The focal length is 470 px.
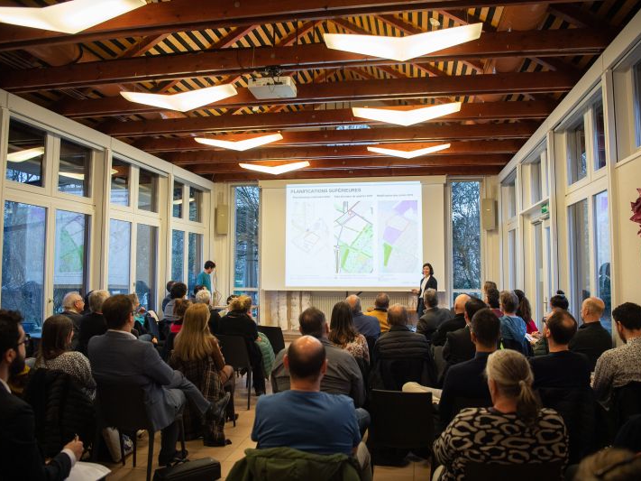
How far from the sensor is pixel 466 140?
7.43 metres

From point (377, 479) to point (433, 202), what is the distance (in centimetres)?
678

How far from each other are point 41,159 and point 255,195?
16.9 feet

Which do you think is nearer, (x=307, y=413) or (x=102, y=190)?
(x=307, y=413)

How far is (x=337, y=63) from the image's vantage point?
181 inches

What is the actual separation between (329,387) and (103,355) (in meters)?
1.42

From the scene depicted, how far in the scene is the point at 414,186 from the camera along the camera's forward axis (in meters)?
9.32

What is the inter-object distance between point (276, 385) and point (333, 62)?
3.09 m

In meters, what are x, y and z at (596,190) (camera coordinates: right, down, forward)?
(2.87, -0.52, 4.84)

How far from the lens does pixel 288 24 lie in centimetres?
619

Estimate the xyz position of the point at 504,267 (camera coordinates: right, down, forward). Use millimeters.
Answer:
(3648, 535, 9277)

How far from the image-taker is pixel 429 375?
11.8ft

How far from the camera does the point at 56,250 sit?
21.2 feet

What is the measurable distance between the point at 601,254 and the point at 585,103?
1.62 m

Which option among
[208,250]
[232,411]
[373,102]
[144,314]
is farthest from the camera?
[208,250]

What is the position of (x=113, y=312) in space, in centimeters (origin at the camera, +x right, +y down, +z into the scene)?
(-129, 45, 297)

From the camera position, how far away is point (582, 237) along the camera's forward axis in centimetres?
544

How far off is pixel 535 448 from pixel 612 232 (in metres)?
3.17

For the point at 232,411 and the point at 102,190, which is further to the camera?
the point at 102,190

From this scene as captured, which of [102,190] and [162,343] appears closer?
[162,343]

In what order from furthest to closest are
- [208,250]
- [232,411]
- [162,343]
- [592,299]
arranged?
[208,250] → [162,343] → [232,411] → [592,299]

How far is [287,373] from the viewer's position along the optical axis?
10.0ft

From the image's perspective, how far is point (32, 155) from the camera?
6.07m
